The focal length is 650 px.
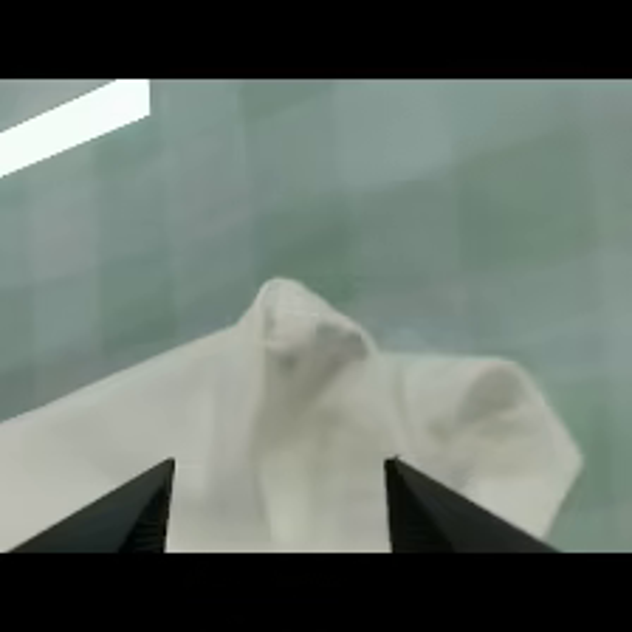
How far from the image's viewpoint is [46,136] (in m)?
0.32

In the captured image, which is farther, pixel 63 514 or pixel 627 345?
pixel 63 514

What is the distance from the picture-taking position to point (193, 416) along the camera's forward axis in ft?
0.89

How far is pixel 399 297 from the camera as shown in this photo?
23.3 cm

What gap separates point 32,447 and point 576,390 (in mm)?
232

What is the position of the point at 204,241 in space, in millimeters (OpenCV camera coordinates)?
(-29, -47, 273)

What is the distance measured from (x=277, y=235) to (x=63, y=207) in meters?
0.12

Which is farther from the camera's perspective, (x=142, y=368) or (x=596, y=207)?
(x=142, y=368)

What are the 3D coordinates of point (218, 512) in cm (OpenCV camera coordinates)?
(-2.2, 6.4, 25.9)

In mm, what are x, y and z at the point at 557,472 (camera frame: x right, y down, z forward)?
(92, 39, 210)

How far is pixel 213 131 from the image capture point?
0.908 ft

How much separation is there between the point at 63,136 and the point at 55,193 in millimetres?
28

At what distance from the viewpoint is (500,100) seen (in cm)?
22.3

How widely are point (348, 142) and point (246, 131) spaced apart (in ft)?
0.15

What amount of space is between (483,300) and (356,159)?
7.3 centimetres

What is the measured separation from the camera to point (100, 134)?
30.7 centimetres

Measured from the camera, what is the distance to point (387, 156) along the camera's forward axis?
240mm

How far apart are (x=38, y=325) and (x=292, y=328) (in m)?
0.13

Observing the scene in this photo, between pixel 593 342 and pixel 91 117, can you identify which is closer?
pixel 593 342

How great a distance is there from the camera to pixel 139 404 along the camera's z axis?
0.28 m

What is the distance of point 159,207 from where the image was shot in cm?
28.5
